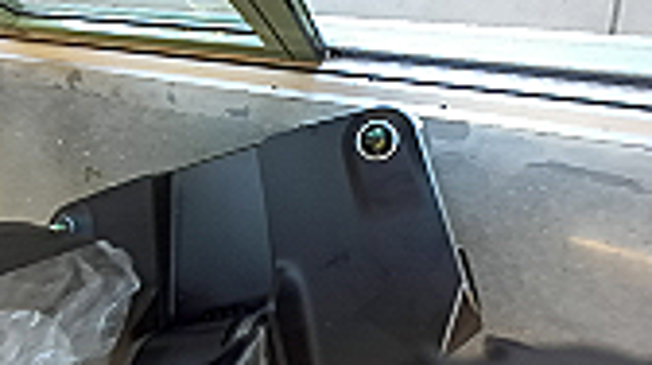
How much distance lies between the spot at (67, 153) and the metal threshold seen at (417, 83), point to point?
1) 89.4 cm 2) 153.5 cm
1)

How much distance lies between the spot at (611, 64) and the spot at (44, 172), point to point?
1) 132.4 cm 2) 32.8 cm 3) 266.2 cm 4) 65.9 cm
1)

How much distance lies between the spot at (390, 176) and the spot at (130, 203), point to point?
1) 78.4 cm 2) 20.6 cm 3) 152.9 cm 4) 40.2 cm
4)

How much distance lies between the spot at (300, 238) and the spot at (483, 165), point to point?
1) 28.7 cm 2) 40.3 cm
2)

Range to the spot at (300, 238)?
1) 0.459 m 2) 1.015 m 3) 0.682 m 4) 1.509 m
1)

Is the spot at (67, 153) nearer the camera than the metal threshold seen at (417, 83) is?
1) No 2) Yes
1)

